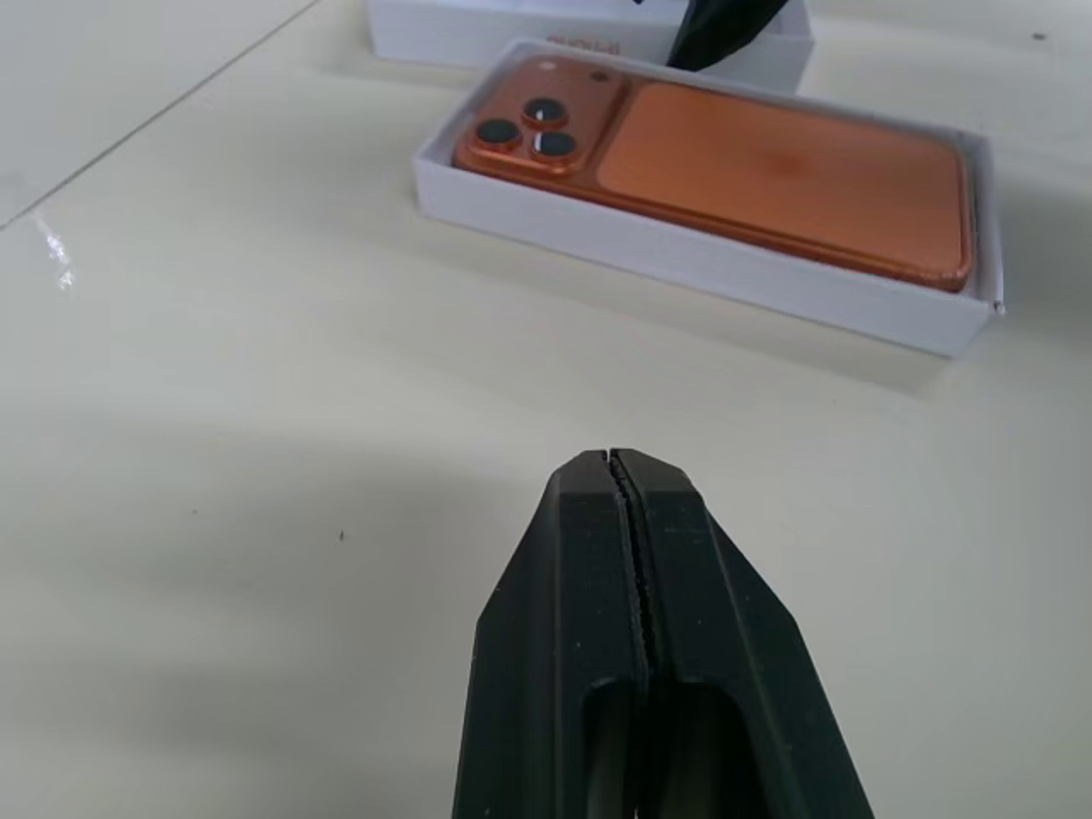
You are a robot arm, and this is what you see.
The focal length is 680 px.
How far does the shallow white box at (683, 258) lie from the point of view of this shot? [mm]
205

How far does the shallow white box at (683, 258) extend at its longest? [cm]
18.3

